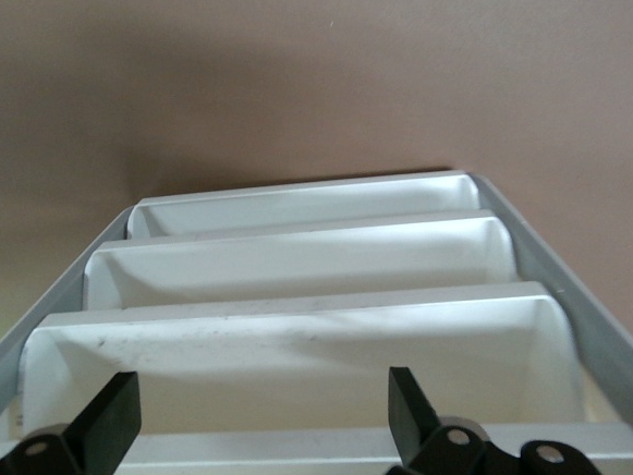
**Question:** Describe the move, relative to the hand, that would put the fingertips at the white plastic drawer at (264,207).
**Answer:** 0.5 in to the left / 2.2 in up / 6.5 in forward.

